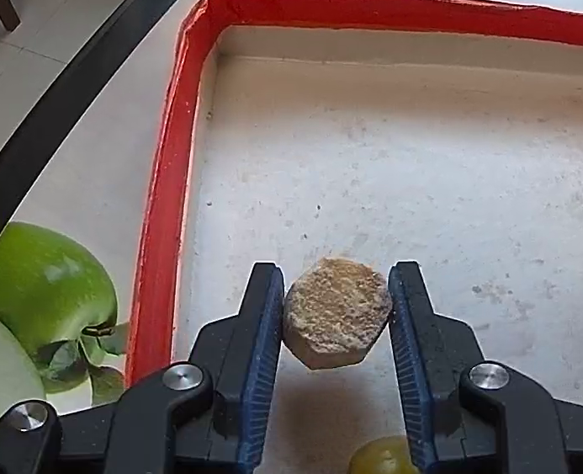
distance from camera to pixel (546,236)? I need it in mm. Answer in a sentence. Along the camera's viewing axis, pixel (546,236) is 155 mm out.
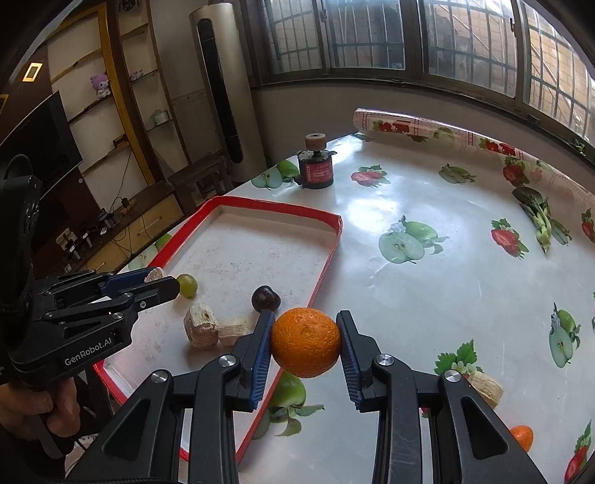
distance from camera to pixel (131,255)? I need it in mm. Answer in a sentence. Along the camera's viewing axis, pixel (131,255) is 1431 mm out.
